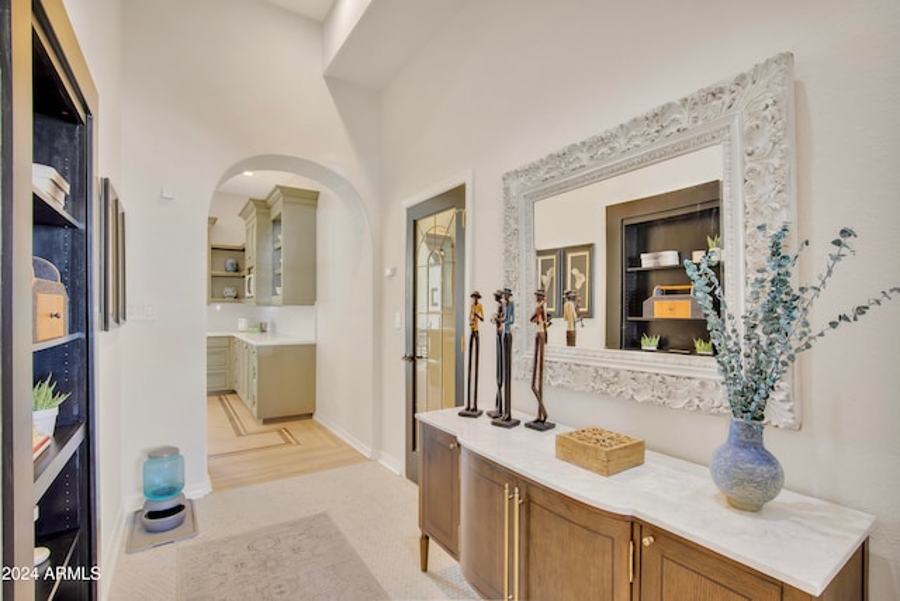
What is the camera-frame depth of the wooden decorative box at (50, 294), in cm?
119.2
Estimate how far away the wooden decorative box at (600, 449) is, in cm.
148.6
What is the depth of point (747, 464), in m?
1.13
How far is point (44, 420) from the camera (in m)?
1.22
